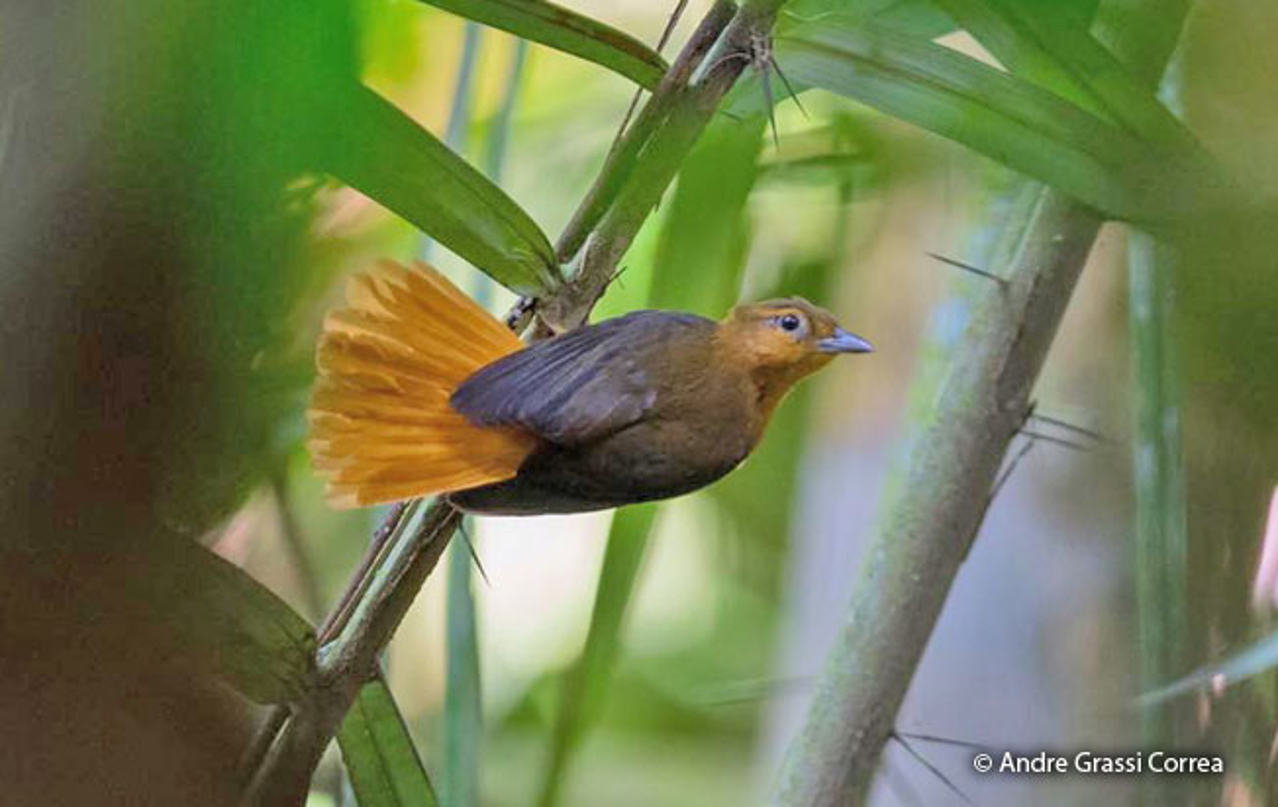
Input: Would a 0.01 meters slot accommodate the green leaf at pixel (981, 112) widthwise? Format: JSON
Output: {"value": false}
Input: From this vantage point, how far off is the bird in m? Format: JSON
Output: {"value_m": 0.603}
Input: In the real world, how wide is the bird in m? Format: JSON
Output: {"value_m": 0.047}
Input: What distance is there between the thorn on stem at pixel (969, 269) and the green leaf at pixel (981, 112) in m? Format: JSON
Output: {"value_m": 0.083}
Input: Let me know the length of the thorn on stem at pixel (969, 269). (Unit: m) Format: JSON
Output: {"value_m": 0.028}
